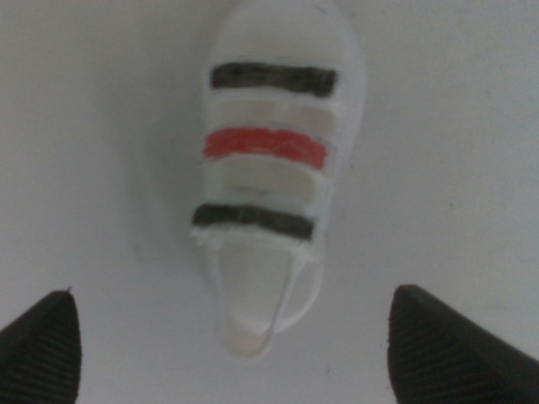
Robot, how far are your fingertips from the shoe located at (267,168)? (Unit: cm) Just the number.
Answer:
5.8
